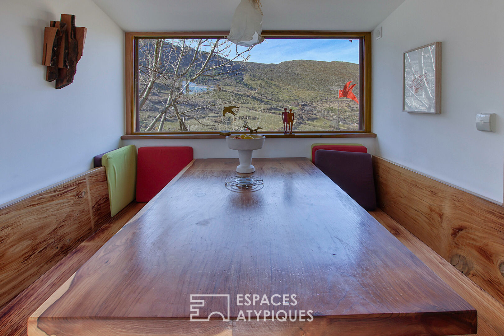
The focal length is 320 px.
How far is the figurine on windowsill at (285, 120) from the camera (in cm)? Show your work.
Endpoints: (286, 107), (284, 133)
Actual size ≈ 24.2 cm
Apparent size = √((286 - 284)² + (133 - 107)²) = 26 px
Depth = focal length · actual size / apparent size = 320 · 24.2 / 26 = 297.8 cm
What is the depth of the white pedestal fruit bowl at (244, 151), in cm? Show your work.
Endpoints: (225, 138), (265, 138)
Actual size ≈ 26.1 cm
Apparent size = 265 - 225 = 40 px
Depth = focal length · actual size / apparent size = 320 · 26.1 / 40 = 208.8 cm
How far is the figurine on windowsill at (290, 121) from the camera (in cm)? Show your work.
Endpoints: (290, 108), (290, 134)
Actual size ≈ 23.5 cm
Apparent size = 134 - 108 = 26 px
Depth = focal length · actual size / apparent size = 320 · 23.5 / 26 = 289.2 cm
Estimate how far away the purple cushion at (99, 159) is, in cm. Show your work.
Endpoints: (106, 152), (93, 167)
Actual size ≈ 14.6 cm
Apparent size = √((106 - 93)² + (167 - 152)²) = 20 px
Depth = focal length · actual size / apparent size = 320 · 14.6 / 20 = 233.6 cm
